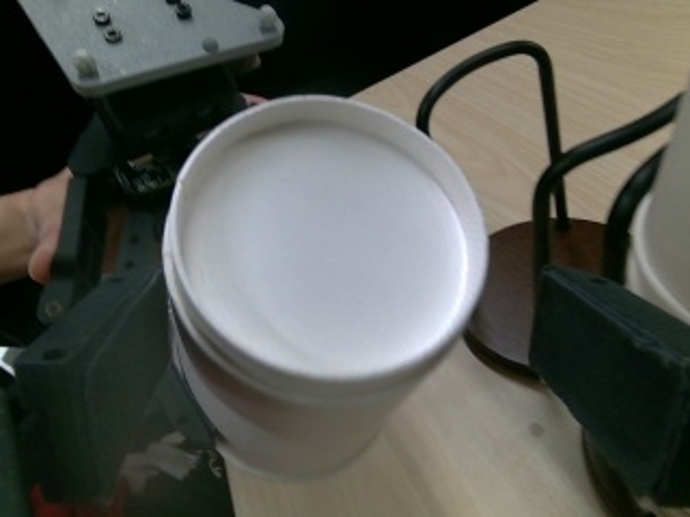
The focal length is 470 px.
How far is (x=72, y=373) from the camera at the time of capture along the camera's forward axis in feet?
0.197

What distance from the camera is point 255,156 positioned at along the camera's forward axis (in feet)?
0.300

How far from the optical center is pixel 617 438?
77 millimetres

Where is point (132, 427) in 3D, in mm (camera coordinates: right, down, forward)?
(-35, 28, 75)

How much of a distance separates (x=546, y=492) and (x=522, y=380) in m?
0.053

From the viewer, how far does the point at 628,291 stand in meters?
0.086

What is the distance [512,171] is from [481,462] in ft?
0.706

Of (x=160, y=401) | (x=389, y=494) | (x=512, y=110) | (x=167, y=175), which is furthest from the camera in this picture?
(x=512, y=110)

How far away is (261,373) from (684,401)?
2.38 inches

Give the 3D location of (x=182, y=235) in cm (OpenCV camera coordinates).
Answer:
(-2.9, -0.4, 8.2)

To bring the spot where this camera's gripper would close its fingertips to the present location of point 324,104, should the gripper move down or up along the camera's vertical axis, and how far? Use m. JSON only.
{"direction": "up", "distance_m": 0.038}

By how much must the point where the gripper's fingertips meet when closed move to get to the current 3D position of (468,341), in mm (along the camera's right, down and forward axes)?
(68, 39, 151)

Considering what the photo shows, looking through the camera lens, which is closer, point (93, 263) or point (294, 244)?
point (294, 244)

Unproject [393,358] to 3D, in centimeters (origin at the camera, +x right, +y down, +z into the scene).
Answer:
(0.8, 1.7, 8.0)

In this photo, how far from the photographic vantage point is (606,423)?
79 millimetres

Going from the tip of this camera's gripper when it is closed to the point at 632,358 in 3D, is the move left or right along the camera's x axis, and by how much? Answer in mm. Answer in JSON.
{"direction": "right", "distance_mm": 43}

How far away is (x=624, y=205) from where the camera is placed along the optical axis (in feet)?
0.457

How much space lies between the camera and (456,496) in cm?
21.2

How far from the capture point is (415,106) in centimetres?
47.3

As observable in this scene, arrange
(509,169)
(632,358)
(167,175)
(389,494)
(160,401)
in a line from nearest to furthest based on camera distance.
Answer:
(632,358)
(160,401)
(167,175)
(389,494)
(509,169)

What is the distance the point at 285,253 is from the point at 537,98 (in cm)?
39.3

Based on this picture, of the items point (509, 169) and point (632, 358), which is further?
point (509, 169)

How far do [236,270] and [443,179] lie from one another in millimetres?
46

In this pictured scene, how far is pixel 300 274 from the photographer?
86mm

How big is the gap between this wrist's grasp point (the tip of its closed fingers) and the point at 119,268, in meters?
0.088

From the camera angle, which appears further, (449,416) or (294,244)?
(449,416)

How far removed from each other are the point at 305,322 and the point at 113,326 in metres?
0.031
